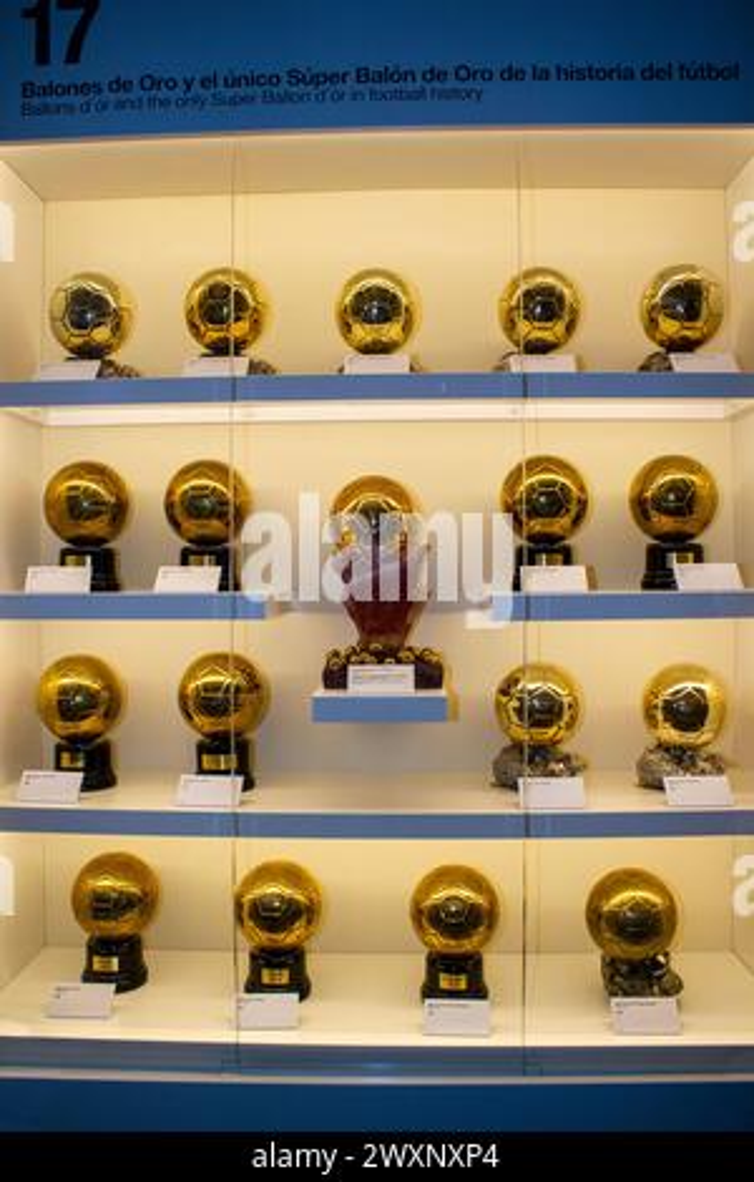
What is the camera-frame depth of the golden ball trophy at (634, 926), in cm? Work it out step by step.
Edges: (633, 868), (633, 998)
Actual span across the view ≈ 24.7 cm
Apparent span = 998 - 868 = 130 px
Focal length ≈ 940 px
Distance = focal length × actual span / apparent span = 940 × 24.7 / 130 = 178.6 cm
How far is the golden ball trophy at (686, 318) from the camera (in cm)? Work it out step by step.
Edges: (669, 267), (669, 371)
Actual span across the view ≈ 20.5 cm
Apparent span = 371 - 267 = 104 px
Distance = focal length × actual span / apparent span = 940 × 20.5 / 104 = 185.3 cm
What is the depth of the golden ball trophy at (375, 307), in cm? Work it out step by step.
Edges: (375, 269), (375, 355)
Actual span across the view ≈ 17.1 cm
Apparent span = 355 - 269 = 86 px
Distance = focal length × actual span / apparent span = 940 × 17.1 / 86 = 186.9 cm
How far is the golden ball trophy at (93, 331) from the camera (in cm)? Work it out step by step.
Edges: (93, 272), (93, 376)
Actual span across the view ≈ 21.0 cm
Apparent span = 376 - 272 = 104 px
Distance = focal length × actual span / apparent span = 940 × 21.0 / 104 = 189.8 cm
